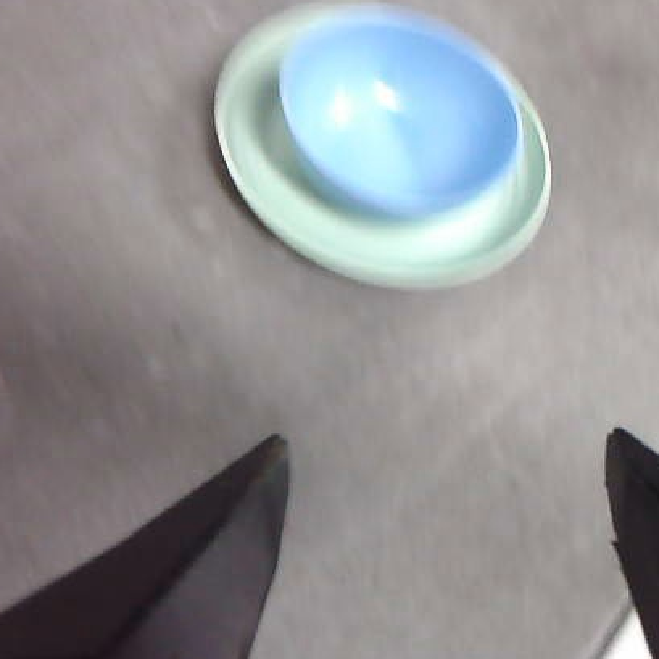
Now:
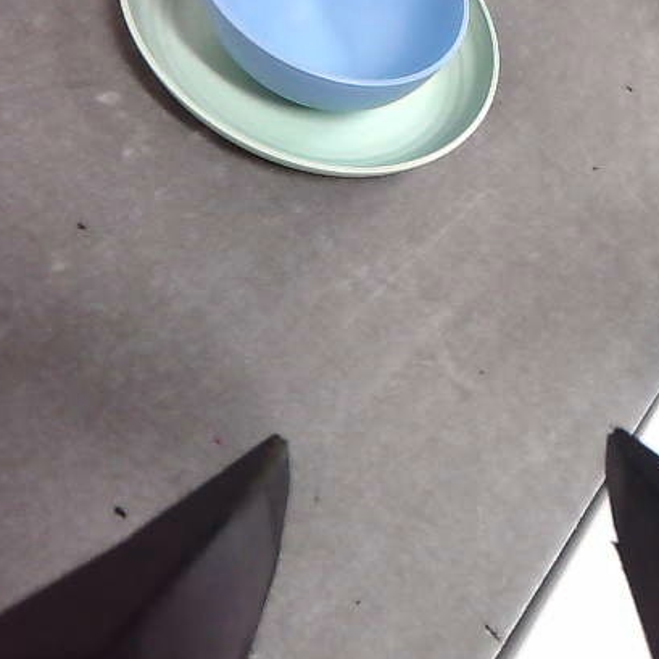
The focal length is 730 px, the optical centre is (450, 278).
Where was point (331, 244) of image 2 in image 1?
[393, 342]
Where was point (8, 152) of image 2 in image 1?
[123, 268]
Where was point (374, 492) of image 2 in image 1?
[428, 576]
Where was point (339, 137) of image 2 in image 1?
[402, 245]
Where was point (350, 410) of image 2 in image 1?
[407, 498]
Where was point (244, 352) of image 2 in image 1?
[314, 443]
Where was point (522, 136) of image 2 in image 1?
[571, 236]
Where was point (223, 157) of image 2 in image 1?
[300, 266]
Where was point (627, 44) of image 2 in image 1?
out of view
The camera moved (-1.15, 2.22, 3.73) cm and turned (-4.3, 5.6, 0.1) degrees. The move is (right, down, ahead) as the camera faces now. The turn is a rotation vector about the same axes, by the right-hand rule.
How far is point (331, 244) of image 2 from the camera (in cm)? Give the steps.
In image 1: (393, 342)
Lens distortion: small
With the camera's turn undone = (393, 342) rotated by (4.3, -5.6, -0.1) degrees = (321, 288)
Shift in y = 288 - 244 = 44 px
Pixels from centre = 288 - 278 = 10 px
Depth = (focal length * move down - pixels from centre * move ahead) / shift = (730 * 2.22 - 10 * 3.73) / 44 = (1620.6 - 37.3) / 44 = 1583.3 / 44 = 36.0 cm
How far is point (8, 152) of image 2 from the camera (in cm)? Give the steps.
In image 1: (123, 268)
Lens distortion: small
With the camera's turn undone = (123, 268) rotated by (4.3, -5.6, -0.1) degrees = (31, 212)
Shift in y = 212 - 152 = 60 px
Pixels from centre = 212 - 278 = -66 px
Depth = (focal length * move down - pixels from centre * move ahead) / shift = (730 * 2.22 - (-66) * 3.73) / 60 = (1620.6 - (-246.18)) / 60 = 1866.78 / 60 = 31.1 cm
